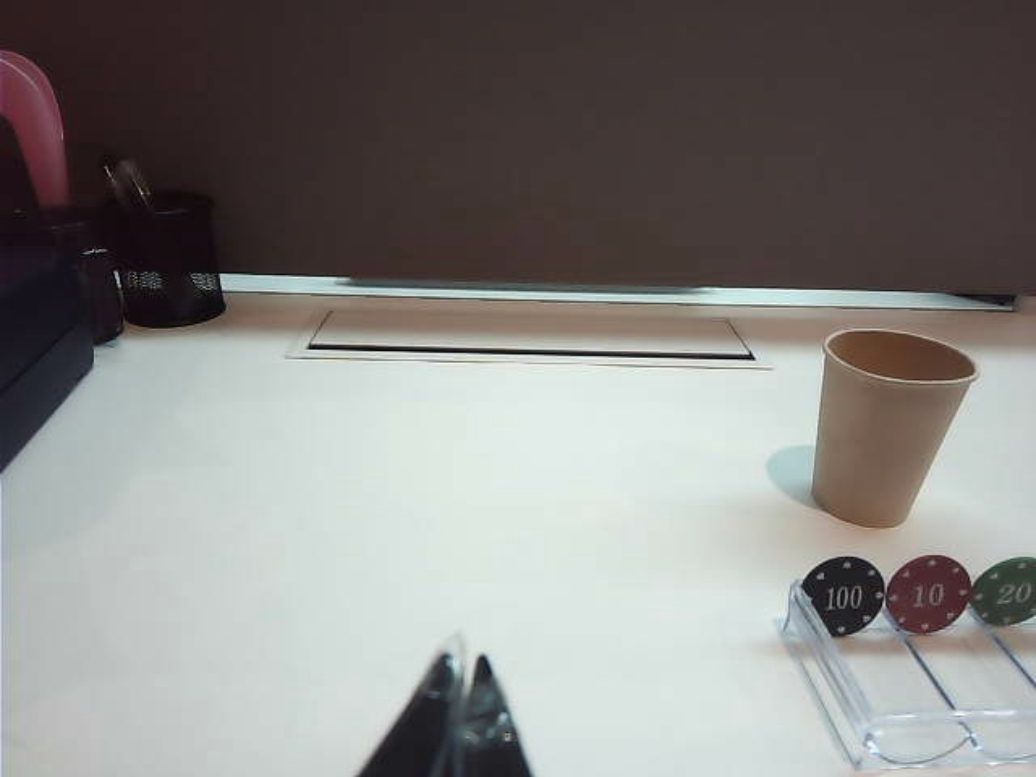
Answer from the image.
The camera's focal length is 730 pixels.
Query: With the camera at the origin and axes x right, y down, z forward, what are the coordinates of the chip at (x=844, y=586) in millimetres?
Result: (135, 85, 319)
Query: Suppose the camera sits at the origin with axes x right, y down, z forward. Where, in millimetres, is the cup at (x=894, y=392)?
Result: (178, 1, 362)
